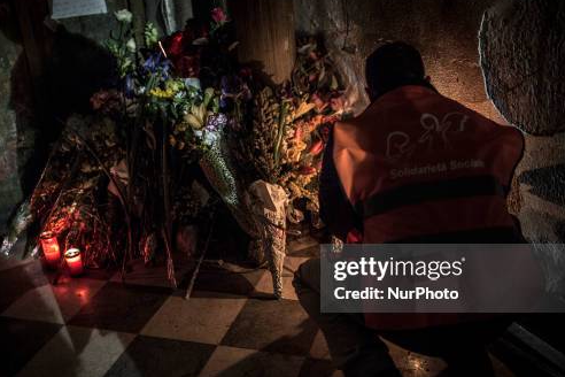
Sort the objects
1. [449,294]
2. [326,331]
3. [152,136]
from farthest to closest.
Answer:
1. [152,136]
2. [326,331]
3. [449,294]

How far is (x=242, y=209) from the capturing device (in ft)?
12.9

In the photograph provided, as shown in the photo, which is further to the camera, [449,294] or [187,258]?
[187,258]

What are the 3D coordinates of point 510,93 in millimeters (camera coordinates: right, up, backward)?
(1291, 537, -2953)

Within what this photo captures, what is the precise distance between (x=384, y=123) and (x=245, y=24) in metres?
2.38

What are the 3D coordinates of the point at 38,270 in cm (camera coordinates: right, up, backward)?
(-214, -72, -433)

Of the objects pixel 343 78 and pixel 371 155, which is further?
pixel 343 78

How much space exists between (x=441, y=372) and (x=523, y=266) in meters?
1.04

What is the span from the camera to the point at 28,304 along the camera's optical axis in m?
3.81

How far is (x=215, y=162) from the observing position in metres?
3.93

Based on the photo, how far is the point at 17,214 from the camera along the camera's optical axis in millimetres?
4729

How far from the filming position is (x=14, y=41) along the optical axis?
15.9 ft

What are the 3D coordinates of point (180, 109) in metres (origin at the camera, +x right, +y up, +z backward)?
(-0.87, 0.68, -4.32)

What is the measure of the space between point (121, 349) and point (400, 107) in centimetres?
231

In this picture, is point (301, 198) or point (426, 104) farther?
point (301, 198)

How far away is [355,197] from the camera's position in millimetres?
2145

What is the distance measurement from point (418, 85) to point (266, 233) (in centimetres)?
171

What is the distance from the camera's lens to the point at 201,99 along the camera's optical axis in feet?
13.8

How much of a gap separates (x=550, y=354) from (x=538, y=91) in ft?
4.69

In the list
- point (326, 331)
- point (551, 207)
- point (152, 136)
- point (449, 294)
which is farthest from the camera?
point (152, 136)

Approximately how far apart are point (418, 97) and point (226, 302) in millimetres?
2148

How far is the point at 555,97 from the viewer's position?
2683 mm

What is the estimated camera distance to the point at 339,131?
2150 mm
